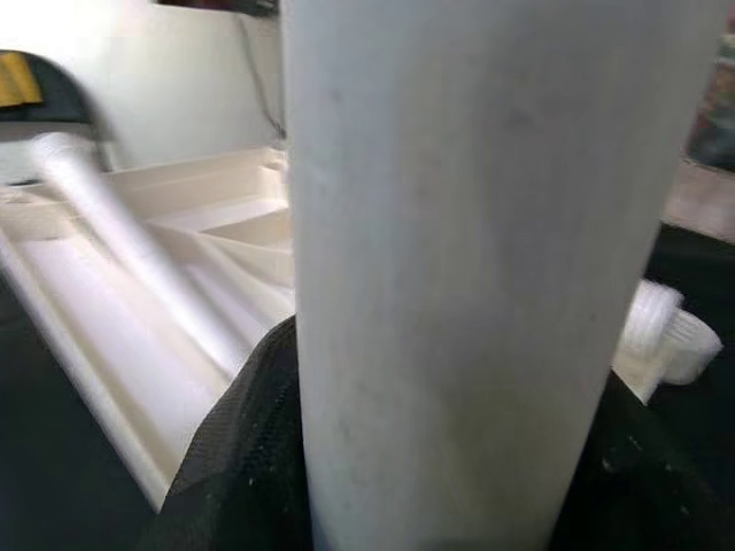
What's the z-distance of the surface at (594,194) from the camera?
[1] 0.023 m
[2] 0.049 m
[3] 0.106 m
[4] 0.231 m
[2] 0.049 m
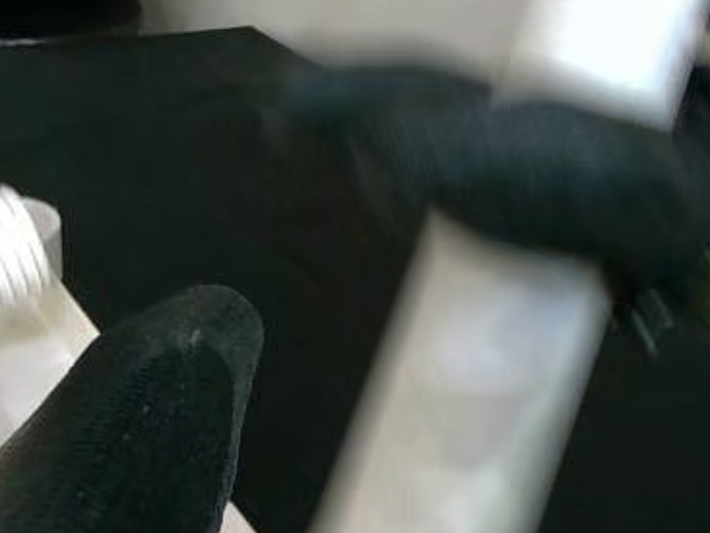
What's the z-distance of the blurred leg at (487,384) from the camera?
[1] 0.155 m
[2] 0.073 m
[1] 0.155 m
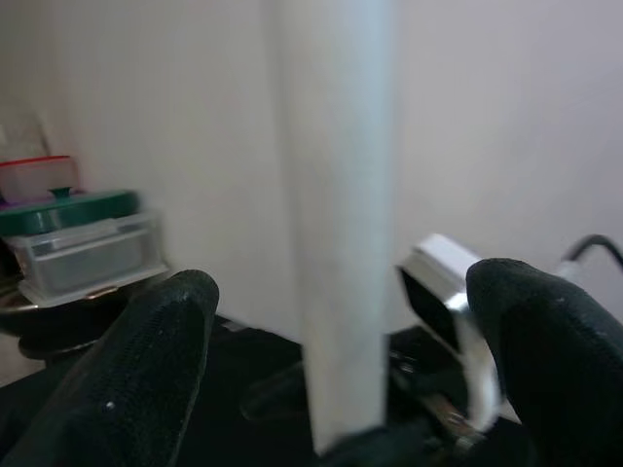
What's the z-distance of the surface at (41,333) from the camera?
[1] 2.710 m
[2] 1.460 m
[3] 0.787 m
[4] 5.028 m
[3] 0.787 m
